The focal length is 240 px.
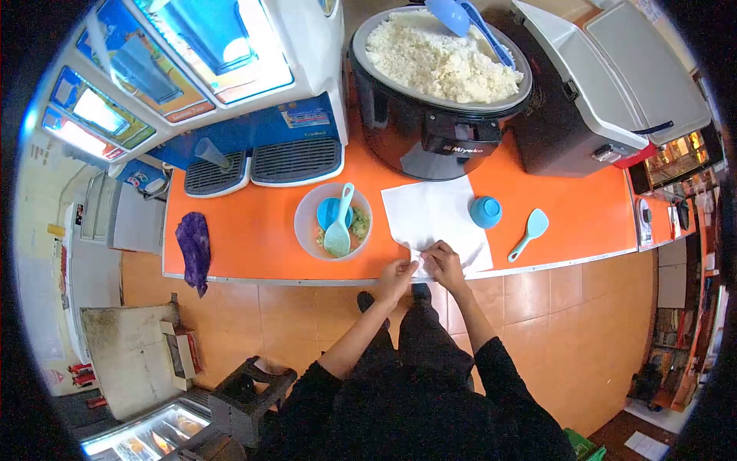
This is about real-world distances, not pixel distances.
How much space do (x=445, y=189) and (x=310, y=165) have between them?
1.180ft

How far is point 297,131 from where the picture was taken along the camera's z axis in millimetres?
543

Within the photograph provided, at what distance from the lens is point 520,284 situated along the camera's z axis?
1368 mm

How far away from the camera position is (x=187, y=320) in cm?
144.5

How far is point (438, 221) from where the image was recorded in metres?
0.600

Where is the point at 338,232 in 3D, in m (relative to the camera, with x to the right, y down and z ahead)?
(-0.089, 0.000, 0.549)

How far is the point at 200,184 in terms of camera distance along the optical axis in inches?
22.06

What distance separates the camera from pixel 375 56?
0.361m

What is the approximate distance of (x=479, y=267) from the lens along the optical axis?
583 millimetres

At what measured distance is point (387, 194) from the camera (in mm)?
622

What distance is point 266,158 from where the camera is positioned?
0.560 metres

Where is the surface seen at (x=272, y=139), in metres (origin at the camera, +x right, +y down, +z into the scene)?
(-0.277, -0.249, 0.549)

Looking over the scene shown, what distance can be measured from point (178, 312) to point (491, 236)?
7.860 feet

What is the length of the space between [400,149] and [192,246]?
0.720 meters

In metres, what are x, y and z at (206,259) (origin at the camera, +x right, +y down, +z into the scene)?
(-0.542, 0.086, 0.609)
